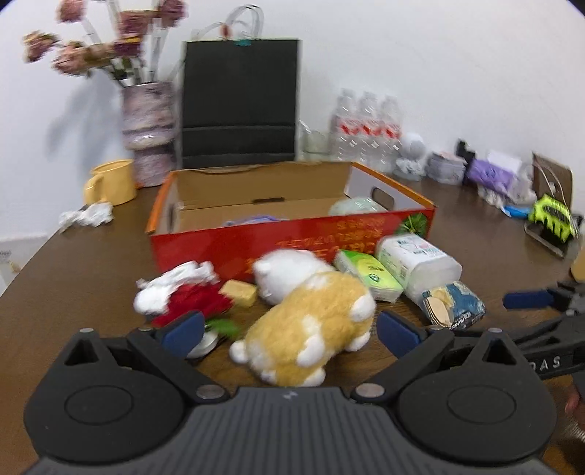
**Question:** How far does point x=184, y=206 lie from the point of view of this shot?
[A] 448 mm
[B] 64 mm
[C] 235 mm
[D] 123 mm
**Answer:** A

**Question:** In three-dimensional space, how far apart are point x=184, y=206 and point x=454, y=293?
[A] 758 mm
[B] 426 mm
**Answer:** B

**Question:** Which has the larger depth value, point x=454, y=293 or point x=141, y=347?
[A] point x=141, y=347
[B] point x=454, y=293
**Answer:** B

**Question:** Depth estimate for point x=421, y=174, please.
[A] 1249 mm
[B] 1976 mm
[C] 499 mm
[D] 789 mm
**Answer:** D

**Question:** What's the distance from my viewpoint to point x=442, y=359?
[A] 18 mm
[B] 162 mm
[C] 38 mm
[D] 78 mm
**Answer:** D

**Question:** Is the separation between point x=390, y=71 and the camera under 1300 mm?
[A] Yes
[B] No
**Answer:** A

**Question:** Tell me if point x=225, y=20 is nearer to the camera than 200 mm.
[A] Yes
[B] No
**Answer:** B

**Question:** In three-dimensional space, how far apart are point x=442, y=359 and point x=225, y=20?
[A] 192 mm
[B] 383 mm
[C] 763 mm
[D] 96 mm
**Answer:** C

